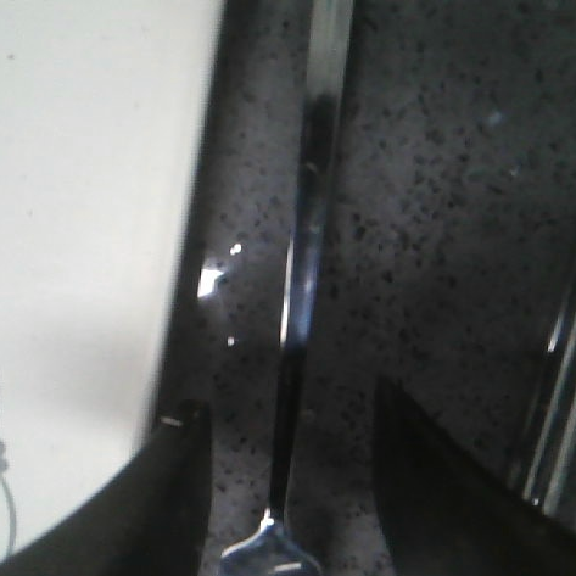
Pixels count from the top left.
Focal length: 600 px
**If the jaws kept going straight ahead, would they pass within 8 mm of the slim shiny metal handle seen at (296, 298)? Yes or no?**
no

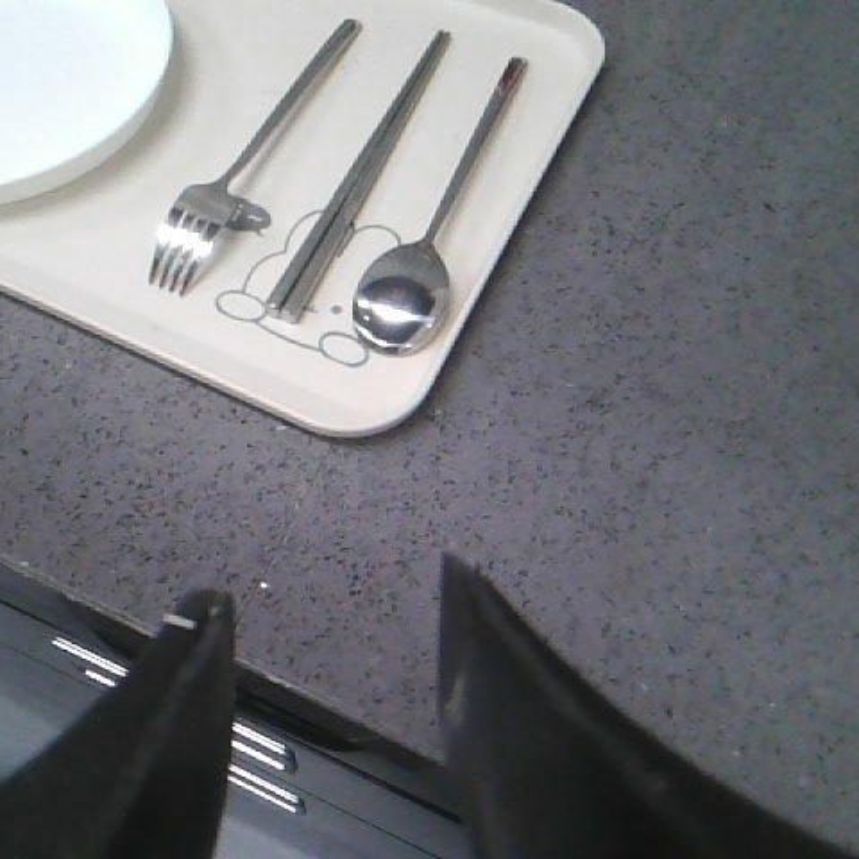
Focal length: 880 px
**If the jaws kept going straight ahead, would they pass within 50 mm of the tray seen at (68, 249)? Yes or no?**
no

